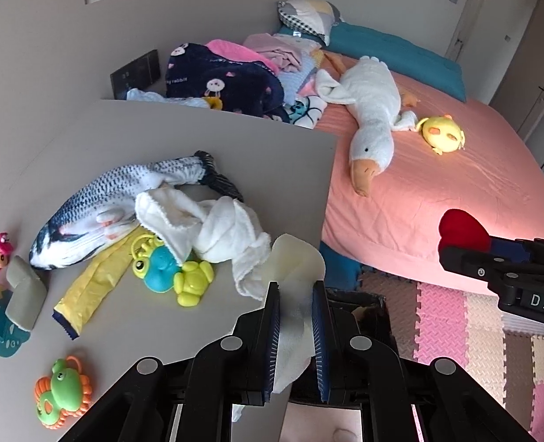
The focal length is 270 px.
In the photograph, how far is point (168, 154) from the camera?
34.8 centimetres

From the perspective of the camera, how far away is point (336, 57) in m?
1.407

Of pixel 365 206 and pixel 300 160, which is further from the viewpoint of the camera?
pixel 365 206

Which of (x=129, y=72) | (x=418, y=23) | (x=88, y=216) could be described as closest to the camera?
(x=88, y=216)

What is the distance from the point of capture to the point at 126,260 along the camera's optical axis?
235 millimetres

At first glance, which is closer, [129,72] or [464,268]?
[464,268]

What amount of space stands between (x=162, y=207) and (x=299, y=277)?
0.416 ft

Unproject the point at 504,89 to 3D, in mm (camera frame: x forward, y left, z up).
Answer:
(2041, -2682, 1628)

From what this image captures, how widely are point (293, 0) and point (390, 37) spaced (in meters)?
0.739

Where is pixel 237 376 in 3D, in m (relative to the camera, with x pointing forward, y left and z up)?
(0.069, 0.011, -0.044)

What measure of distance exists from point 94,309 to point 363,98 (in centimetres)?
102.2

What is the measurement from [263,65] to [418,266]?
925 mm

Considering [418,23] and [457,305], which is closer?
[457,305]

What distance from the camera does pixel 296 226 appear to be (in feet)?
0.956

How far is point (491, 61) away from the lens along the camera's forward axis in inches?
96.05

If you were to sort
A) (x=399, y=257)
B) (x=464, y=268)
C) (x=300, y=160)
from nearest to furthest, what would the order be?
1. (x=464, y=268)
2. (x=300, y=160)
3. (x=399, y=257)

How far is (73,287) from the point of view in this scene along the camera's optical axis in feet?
0.645

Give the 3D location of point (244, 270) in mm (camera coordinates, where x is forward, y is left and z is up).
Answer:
(217, 22, -39)

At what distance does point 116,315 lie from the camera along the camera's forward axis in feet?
0.691

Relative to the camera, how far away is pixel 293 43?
1276 millimetres

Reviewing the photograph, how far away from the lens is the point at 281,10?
133.9cm

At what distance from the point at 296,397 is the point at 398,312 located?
1.966 feet

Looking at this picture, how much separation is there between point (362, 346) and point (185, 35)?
2.897 feet
